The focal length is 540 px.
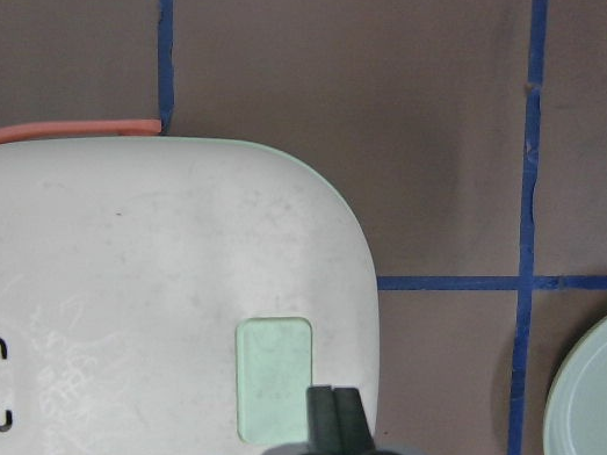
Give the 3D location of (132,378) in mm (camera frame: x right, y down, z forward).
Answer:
(-58, 51, 181)

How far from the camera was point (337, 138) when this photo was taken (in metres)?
0.357

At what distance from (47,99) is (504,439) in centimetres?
39.4

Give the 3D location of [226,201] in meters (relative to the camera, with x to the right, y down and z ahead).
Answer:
(-0.026, -0.009, 0.179)

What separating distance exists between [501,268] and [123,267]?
0.277 m

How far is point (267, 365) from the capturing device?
183mm

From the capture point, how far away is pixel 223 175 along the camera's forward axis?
0.182 metres

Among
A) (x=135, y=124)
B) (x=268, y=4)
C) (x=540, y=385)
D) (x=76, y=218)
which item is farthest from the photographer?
(x=540, y=385)

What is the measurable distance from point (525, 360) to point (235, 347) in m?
0.274

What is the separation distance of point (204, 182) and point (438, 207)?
0.731 ft

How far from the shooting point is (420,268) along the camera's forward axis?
37.0cm

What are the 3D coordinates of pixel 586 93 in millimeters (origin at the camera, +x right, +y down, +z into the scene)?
(188, -89, 357)

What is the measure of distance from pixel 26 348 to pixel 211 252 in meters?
0.070

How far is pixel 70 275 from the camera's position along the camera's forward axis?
0.581 feet

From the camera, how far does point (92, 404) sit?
18.2 centimetres

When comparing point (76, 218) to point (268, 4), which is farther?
point (268, 4)

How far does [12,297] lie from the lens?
177mm

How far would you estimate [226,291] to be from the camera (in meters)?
0.180

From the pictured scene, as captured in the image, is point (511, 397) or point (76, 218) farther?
point (511, 397)

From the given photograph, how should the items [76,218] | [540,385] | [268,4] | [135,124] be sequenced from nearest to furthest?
1. [76,218]
2. [135,124]
3. [268,4]
4. [540,385]

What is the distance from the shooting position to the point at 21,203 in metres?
0.178

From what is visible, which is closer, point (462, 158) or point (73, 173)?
point (73, 173)

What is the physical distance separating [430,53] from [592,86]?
11.1cm
